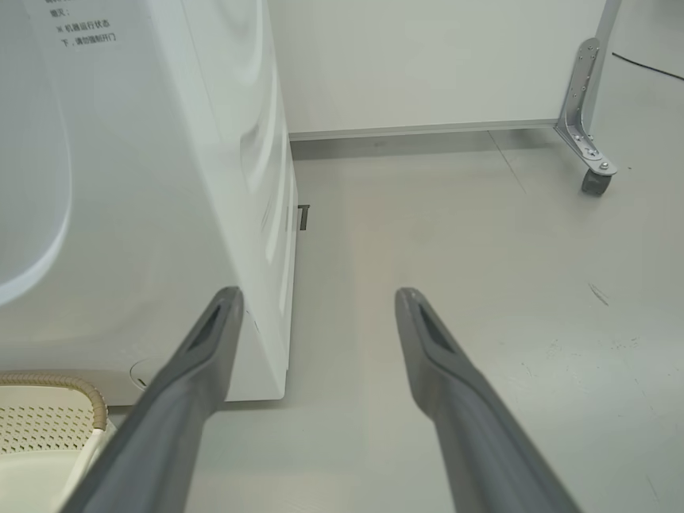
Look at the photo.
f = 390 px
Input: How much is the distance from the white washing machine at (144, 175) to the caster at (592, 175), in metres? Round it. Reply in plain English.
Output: Straight-line distance, the white washing machine at (144, 175) to the caster at (592, 175): 0.74 metres.
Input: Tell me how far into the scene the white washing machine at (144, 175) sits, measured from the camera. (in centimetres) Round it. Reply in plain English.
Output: Relative to the camera, the white washing machine at (144, 175) sits at a depth of 24 centimetres.
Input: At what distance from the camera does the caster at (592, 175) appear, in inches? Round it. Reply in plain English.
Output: Along the camera's viewing axis, the caster at (592, 175) is 28 inches out.
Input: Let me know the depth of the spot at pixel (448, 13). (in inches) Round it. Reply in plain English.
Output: From where the picture was taken, the spot at pixel (448, 13) is about 27 inches away.
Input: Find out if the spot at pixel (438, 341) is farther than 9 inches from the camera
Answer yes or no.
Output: no
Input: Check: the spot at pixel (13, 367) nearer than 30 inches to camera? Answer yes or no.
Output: yes
